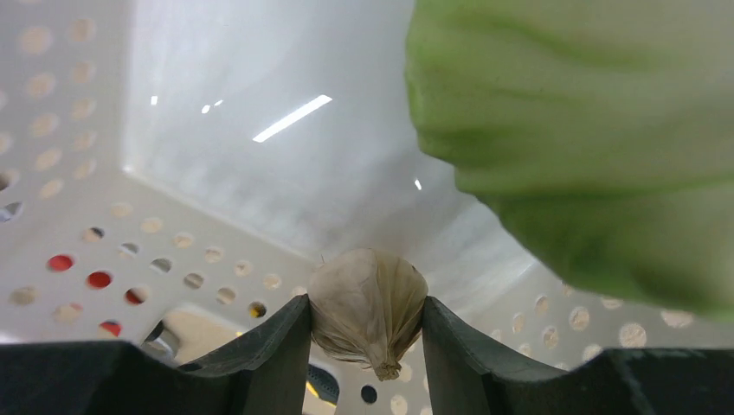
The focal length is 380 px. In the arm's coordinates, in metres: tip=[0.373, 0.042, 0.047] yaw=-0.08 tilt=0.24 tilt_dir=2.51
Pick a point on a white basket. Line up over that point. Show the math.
White basket: at (146, 86)
Spot straight below the gripper: (384, 241)
Gap right in the picture: about -0.097 m
Gap up in the picture: about 0.069 m
Picture right, in the arm's axes = (cos(yaw), sin(yaw)) = (cos(-0.08), sin(-0.08)) = (0.997, -0.080)
Picture up, in the arm's axes = (-sin(yaw), cos(yaw)) = (0.080, 0.997)
Move = gap right * picture right + gap up * picture up = -0.097 * (0.997, -0.080) + 0.069 * (0.080, 0.997) = (-0.091, 0.077) m
Target = tip + move = (0.373, 0.042) + (-0.091, 0.077) = (0.282, 0.119) m
Length of the move = sqrt((-0.091)^2 + 0.077^2) = 0.119 m
Lined up to begin with (within 0.02 m)? 0.119 >= 0.02, so no
